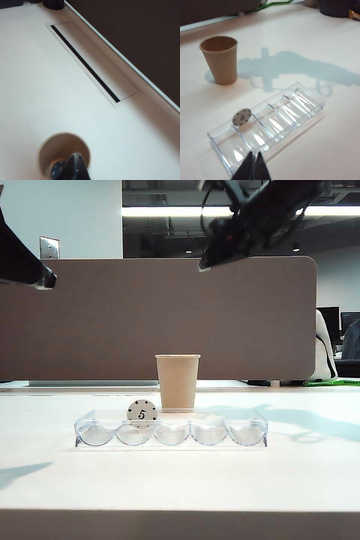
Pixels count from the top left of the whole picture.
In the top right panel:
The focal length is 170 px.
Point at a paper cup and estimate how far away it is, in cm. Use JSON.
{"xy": [219, 60], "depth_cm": 33.7}
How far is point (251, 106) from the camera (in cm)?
34.4
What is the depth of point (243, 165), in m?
0.084
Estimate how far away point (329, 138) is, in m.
0.290
